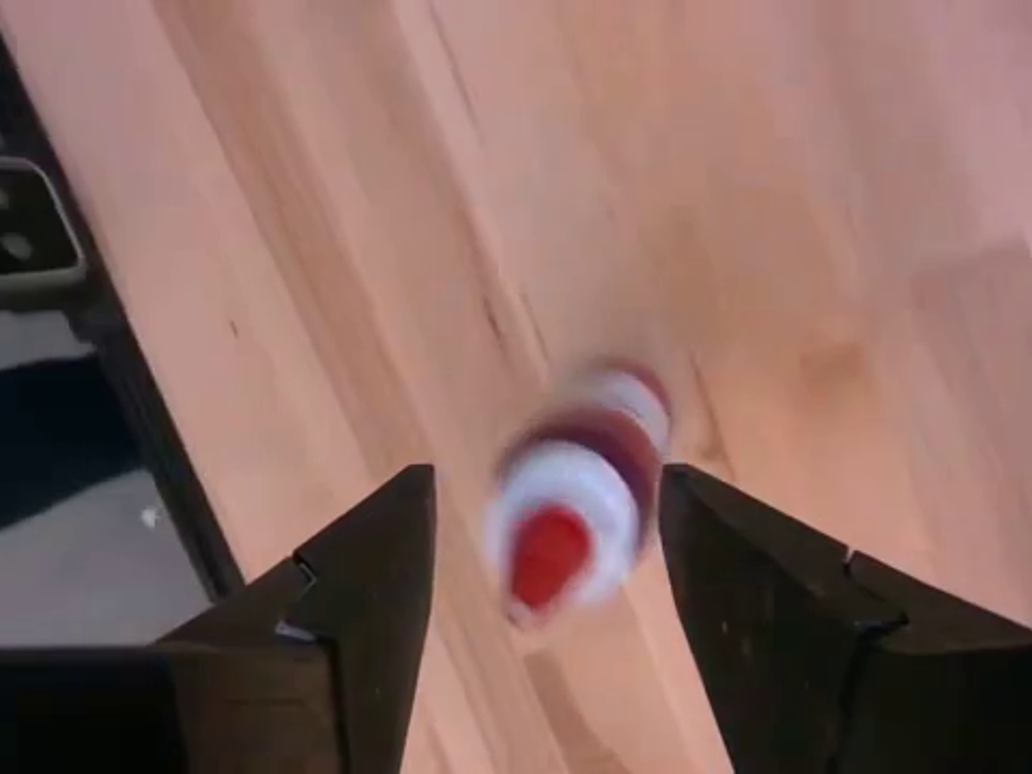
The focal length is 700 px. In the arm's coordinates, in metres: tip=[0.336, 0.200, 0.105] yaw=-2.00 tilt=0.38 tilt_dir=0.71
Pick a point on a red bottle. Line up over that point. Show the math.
Red bottle: pixel (572, 506)
Going straight down, the gripper lands at: (589, 466)
Offset right in the image ≈ -0.002 m
Offset up in the image ≈ -0.006 m
Image right, in the arm's axes = (cos(yaw), sin(yaw)) = (cos(-2.00), sin(-2.00)) = (-0.416, -0.909)
Image up, in the arm's axes = (-sin(yaw), cos(yaw)) = (0.909, -0.416)
Move = offset right × image right + offset up × image up = -0.002 × (-0.416, -0.909) + (-0.006) × (0.909, -0.416) = (-0.005, 0.004) m
New position = tip + move = (0.336, 0.200) + (-0.005, 0.004) = (0.331, 0.204) m
Length of the move = √((-0.005)² + 0.004²) = 0.006 m
Lined up already (within 0.02 m)? 0.006 < 0.02, so yes
